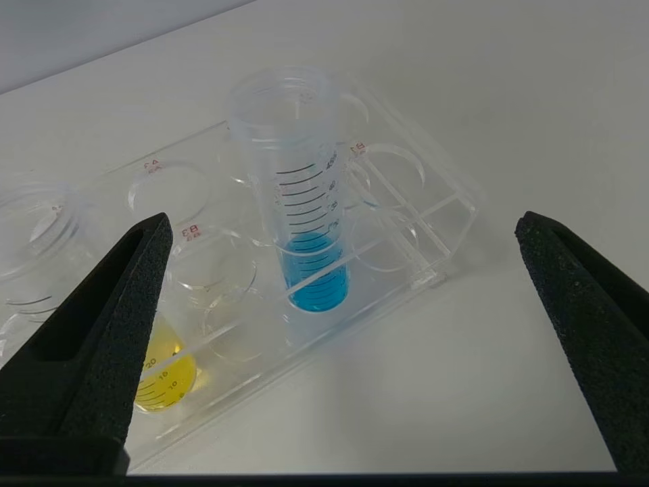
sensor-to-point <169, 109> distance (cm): 28.8
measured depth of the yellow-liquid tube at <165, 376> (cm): 16.3
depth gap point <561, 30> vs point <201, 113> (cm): 5.7
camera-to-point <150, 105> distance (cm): 28.8
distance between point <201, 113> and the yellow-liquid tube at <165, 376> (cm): 18.6
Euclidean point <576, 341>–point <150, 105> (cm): 28.2
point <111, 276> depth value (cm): 9.1
